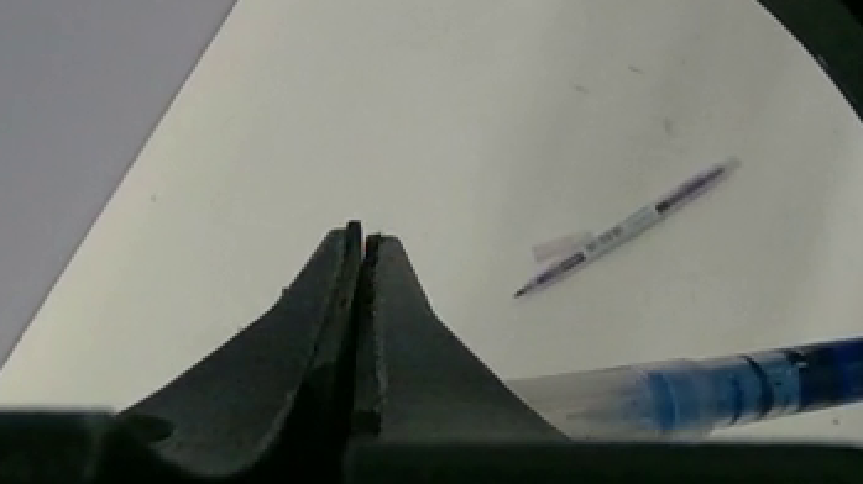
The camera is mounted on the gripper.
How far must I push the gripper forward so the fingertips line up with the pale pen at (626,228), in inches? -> 9.2
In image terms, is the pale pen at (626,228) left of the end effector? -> no
